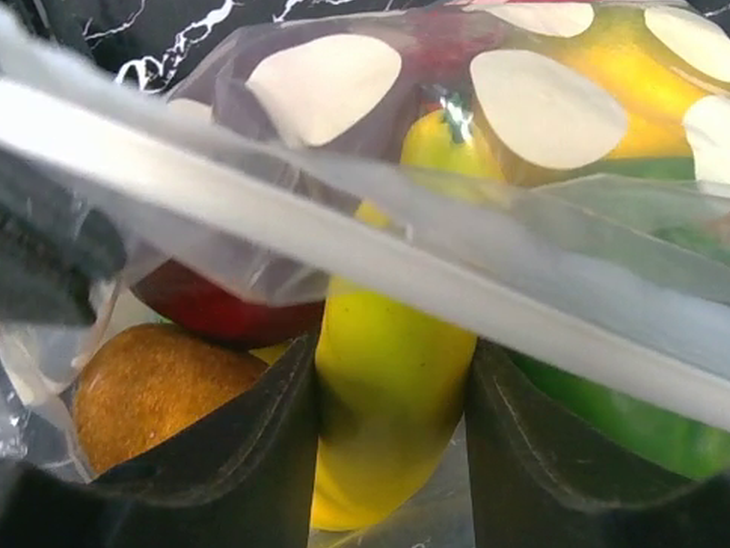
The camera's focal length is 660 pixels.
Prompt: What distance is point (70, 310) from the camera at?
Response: Point (70, 310) has a depth from the camera of 9.6 cm.

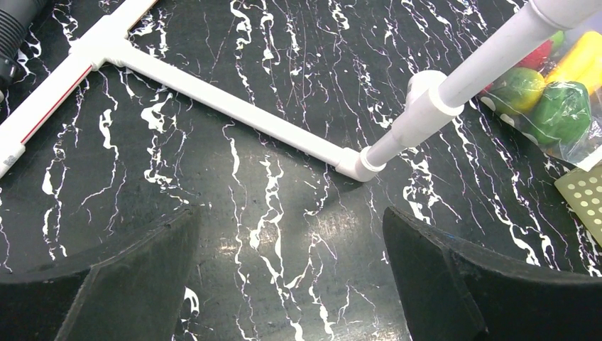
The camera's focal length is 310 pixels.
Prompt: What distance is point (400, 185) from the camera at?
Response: Point (400, 185) has a depth from the camera of 41.9 cm.

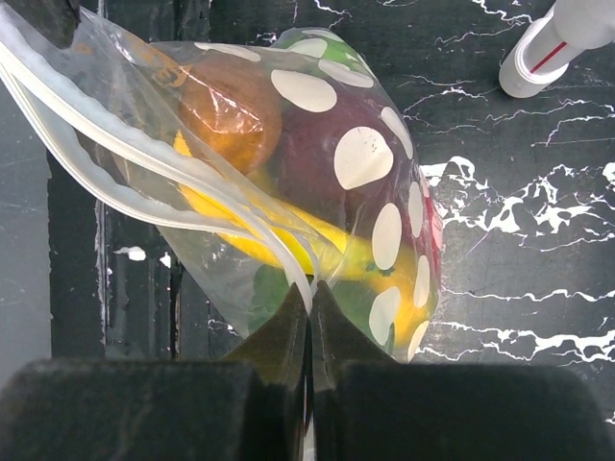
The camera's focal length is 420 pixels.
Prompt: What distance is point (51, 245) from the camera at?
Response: Point (51, 245) has a depth from the camera of 38.3 cm.

